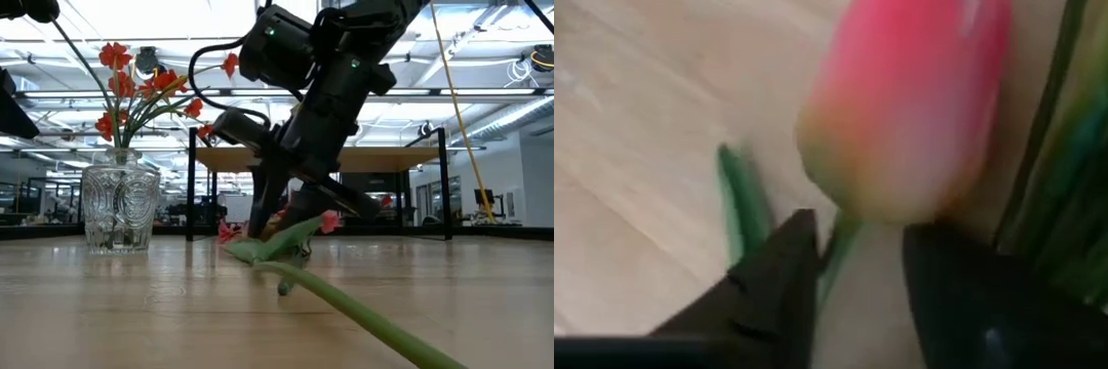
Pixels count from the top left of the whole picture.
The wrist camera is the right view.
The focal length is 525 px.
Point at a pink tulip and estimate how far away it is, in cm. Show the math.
Position in the image: (911, 81)
Edge pixels: (831, 44), (995, 113)
Span in the image = √((995 − 831)² + (113 − 44)²) = 178 px
Actual span ≈ 2.8 cm
Depth = focal length × actual span / span in the image = 525 × 2.8 / 178 = 8.3 cm
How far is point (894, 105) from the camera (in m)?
0.077
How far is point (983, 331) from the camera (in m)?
0.067
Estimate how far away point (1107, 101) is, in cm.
7.9
